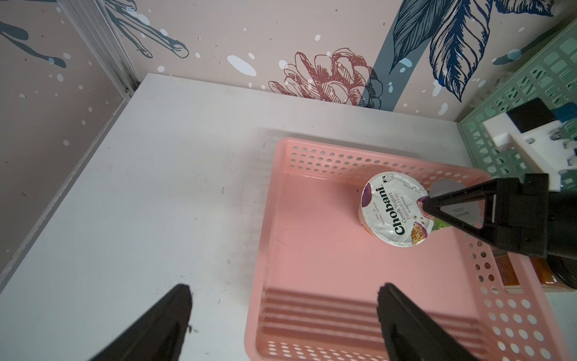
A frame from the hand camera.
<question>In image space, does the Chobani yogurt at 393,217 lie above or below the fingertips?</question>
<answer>above</answer>
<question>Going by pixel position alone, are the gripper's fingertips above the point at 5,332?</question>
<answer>yes</answer>
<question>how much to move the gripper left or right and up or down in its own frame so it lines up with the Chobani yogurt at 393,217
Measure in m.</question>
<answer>right 0.151 m; down 0.087 m</answer>
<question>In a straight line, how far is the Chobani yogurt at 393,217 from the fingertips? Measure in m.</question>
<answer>0.240 m</answer>
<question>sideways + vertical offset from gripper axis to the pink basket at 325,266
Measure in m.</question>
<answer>right 0.061 m; down 0.163 m</answer>
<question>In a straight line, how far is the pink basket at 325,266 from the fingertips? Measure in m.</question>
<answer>0.232 m</answer>
